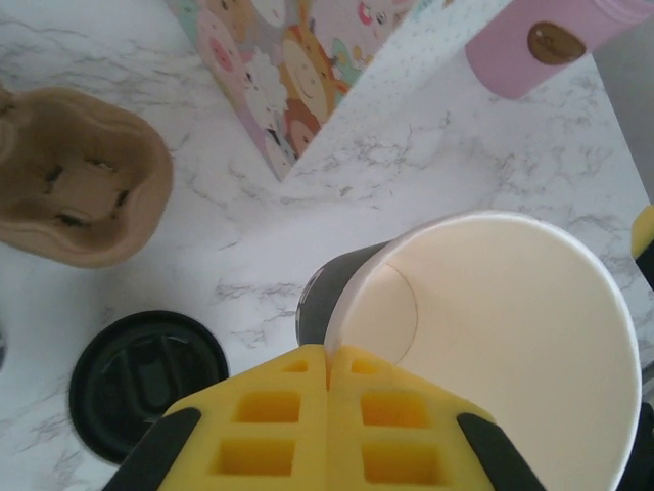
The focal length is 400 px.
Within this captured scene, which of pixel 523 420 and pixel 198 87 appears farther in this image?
pixel 198 87

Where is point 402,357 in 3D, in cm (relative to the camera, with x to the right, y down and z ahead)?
(3.3, 4.9, 17.3)

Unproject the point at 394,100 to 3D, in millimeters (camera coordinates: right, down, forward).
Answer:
(50, -103, 289)

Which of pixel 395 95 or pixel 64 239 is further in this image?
pixel 395 95

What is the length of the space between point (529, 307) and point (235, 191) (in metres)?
0.267

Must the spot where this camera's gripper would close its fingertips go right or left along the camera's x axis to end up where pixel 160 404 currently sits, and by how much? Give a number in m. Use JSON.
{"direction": "left", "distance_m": 0.095}

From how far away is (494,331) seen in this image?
0.144 meters

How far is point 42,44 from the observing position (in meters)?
0.311

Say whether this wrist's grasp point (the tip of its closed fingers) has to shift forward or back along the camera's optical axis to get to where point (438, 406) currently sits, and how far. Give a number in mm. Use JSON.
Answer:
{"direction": "back", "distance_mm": 30}

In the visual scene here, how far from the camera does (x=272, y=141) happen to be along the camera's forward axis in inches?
12.91

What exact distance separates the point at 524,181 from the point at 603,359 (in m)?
0.392

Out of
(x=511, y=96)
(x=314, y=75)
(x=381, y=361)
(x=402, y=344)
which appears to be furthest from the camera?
(x=511, y=96)

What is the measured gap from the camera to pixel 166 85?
0.338 m

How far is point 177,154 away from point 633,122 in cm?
59.8

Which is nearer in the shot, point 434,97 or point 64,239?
point 64,239

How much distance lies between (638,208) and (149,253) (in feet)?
1.914

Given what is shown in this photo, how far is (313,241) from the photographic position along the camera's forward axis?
36.1 cm

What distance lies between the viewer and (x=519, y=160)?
1.503 ft

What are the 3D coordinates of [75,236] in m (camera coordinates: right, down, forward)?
(-0.160, -0.004, 0.253)

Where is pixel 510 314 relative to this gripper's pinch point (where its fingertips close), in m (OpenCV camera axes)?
(0.062, -0.005, 0.041)

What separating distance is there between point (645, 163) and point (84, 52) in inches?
26.53

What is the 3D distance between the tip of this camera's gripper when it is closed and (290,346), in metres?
0.252

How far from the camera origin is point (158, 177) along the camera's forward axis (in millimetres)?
265

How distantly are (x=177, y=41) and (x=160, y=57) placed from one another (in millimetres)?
22

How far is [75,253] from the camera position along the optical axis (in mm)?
241

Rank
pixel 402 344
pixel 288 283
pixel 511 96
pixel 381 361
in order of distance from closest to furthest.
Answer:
1. pixel 381 361
2. pixel 402 344
3. pixel 288 283
4. pixel 511 96

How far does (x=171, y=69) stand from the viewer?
342 millimetres
